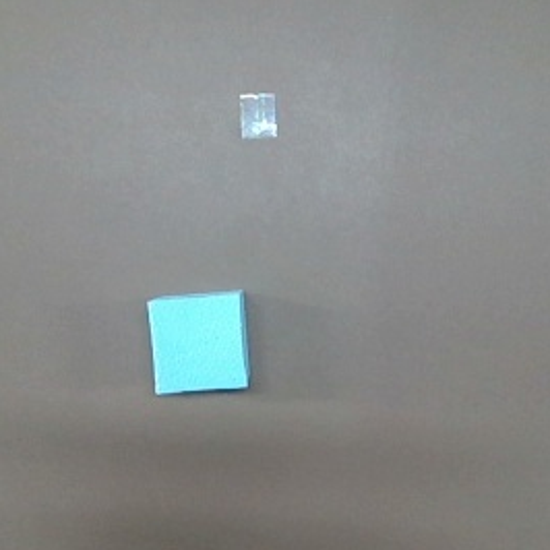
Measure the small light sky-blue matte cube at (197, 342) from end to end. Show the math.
Real span: about 6.1 cm
Opposite edges: (151, 345), (246, 339)
Apparent span = sqrt((246 - 151)^2 + (345 - 339)^2) = 95 px
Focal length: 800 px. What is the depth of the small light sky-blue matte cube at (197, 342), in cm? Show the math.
Depth = focal length * real span / apparent span = 800 * 6.1 / 95 = 51.4 cm
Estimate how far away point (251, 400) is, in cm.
56.9
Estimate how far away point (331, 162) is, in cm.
54.9
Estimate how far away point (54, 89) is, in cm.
55.1
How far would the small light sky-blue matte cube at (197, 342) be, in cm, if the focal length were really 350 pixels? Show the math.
Depth = focal length * real span / apparent span = 350 * 6.1 / 95 = 22.5 cm
